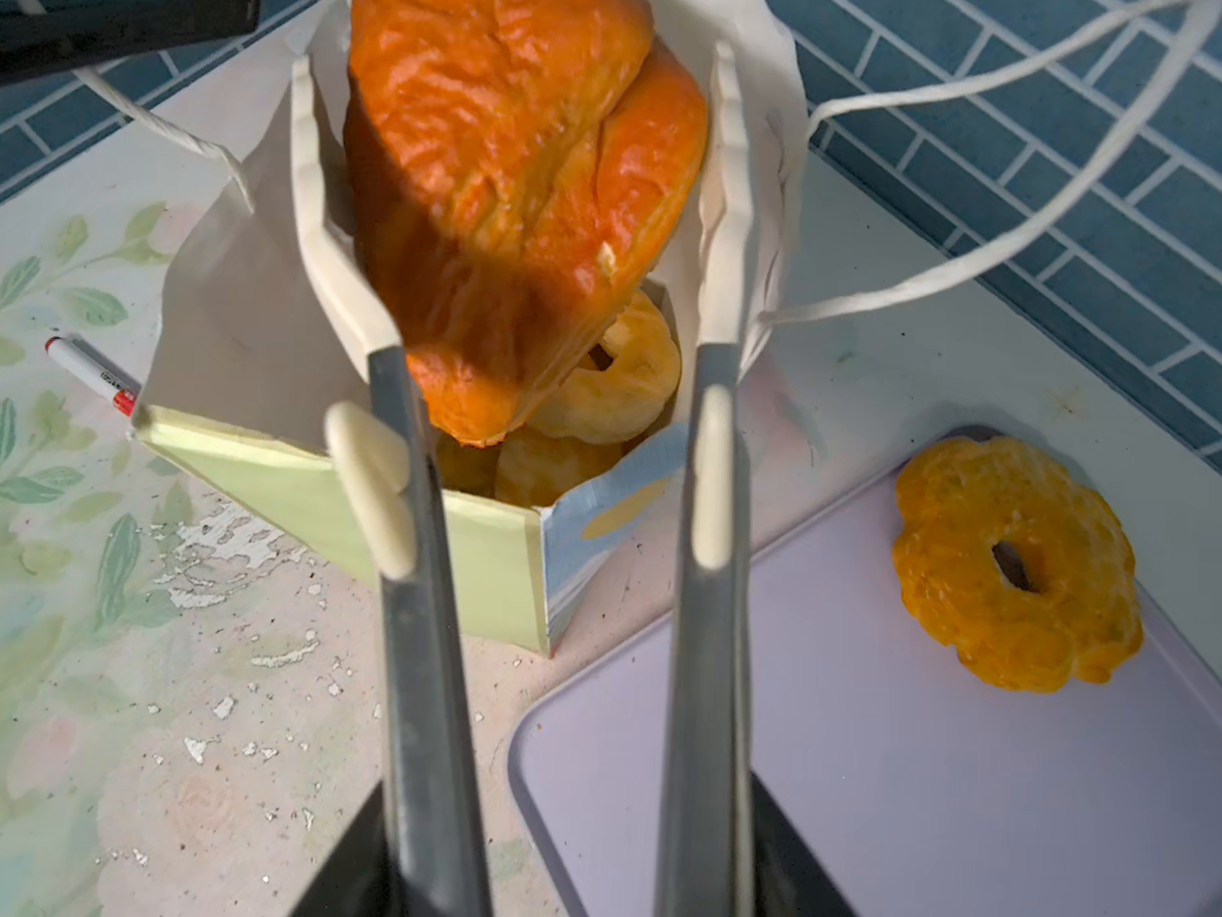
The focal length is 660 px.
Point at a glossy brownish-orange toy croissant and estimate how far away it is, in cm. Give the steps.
Location: (530, 118)
Edges: (350, 69), (637, 283)
Size in pixels = √((637 - 350)² + (283 - 69)²) = 358 px
True size ≈ 7.5 cm
Depth = focal length · true size / size in pixels = 660 · 7.5 / 358 = 13.8 cm
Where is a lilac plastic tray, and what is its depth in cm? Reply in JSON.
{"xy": [1045, 841], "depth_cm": 36.6}
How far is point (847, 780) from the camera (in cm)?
37.5
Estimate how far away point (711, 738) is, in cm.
7.1
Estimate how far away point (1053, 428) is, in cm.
45.4
